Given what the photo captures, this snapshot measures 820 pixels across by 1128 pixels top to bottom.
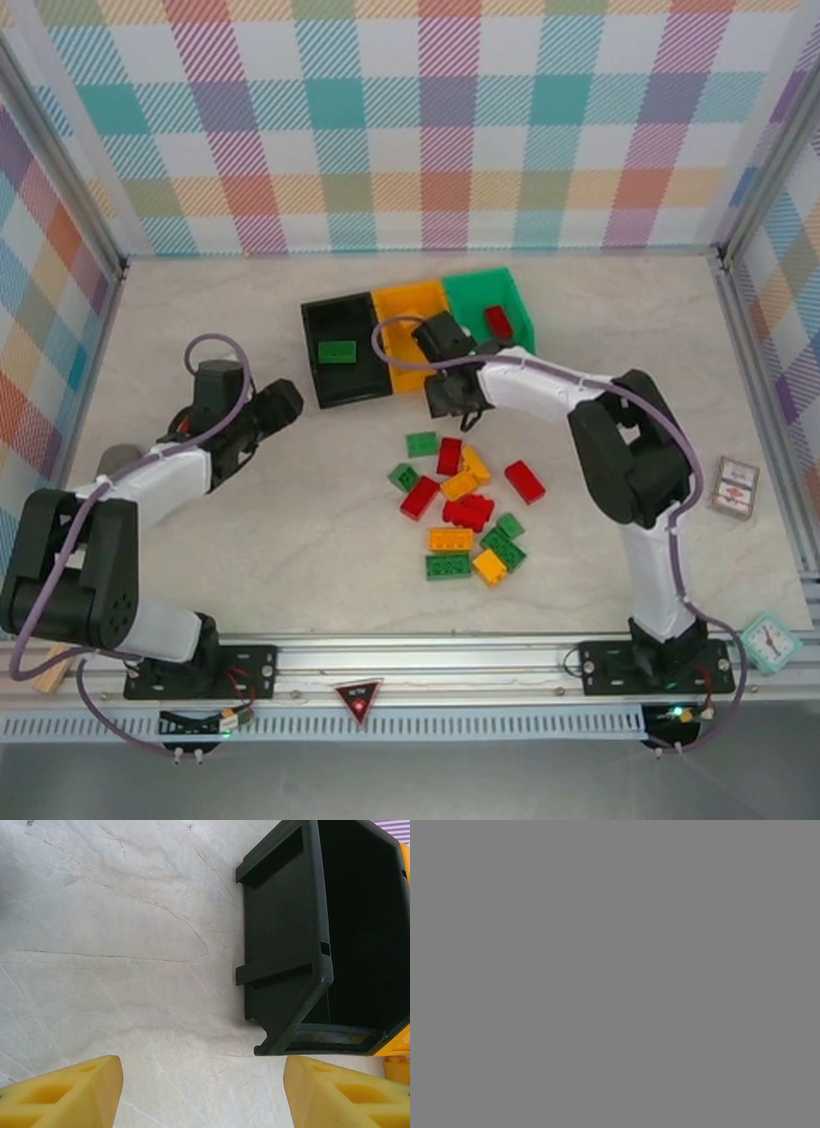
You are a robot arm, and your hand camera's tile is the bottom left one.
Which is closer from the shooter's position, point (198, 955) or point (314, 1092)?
point (314, 1092)

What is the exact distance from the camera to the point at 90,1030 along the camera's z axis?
141 mm

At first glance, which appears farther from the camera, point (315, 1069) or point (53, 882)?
point (53, 882)

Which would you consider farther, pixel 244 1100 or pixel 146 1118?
pixel 244 1100

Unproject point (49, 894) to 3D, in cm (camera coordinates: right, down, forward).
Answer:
(-8.9, -4.7, 14.6)

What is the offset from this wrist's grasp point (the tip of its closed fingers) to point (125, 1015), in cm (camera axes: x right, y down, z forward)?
(-4.7, -1.1, 5.9)

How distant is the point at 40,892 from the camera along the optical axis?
14.4 cm

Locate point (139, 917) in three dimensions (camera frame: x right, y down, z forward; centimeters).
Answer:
(-4.2, -3.9, 17.0)

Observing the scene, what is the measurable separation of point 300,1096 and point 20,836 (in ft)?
0.64

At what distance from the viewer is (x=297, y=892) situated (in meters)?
0.16

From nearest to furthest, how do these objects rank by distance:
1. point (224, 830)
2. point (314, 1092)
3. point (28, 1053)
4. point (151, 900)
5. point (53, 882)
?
point (314, 1092), point (28, 1053), point (53, 882), point (151, 900), point (224, 830)

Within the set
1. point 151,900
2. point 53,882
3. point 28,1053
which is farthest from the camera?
point 151,900

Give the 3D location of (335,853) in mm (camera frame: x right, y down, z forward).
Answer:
(116, -105, 215)

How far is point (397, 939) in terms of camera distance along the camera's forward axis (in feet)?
0.64

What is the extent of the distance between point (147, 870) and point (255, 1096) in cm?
18.2

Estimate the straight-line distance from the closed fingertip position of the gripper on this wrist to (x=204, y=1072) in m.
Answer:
0.08

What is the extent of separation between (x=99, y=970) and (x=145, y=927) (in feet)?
0.14

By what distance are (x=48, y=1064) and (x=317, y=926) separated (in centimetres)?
15.8

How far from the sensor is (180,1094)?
0.16 metres

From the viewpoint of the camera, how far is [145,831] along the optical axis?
0.19 metres

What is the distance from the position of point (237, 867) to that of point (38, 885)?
0.504 ft

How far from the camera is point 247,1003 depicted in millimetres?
191

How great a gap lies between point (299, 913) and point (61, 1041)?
0.15 m

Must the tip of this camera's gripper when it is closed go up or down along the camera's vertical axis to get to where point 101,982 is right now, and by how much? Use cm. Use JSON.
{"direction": "up", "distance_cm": 3.1}

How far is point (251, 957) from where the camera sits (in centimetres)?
19.8

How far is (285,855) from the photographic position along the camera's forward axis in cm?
17.3

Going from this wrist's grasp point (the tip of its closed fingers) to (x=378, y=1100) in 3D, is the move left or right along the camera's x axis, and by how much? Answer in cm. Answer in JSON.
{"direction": "right", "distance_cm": 4.5}
